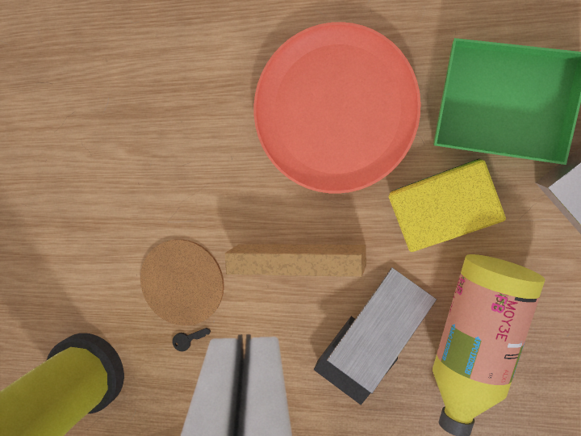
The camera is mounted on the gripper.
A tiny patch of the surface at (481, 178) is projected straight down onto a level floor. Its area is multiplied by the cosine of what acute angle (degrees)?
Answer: 0
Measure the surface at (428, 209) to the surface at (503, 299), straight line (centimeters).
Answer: 10.0
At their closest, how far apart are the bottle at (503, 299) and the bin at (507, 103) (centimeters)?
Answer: 9.3
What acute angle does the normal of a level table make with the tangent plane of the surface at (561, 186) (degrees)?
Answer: 90
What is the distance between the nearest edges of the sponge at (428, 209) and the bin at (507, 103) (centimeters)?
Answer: 0.7
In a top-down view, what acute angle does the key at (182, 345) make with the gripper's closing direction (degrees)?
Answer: 15
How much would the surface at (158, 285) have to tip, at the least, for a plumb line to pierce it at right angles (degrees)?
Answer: 0
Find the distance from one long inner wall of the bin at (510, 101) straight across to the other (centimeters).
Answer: 8.7
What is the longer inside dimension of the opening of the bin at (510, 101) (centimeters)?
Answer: 10.4
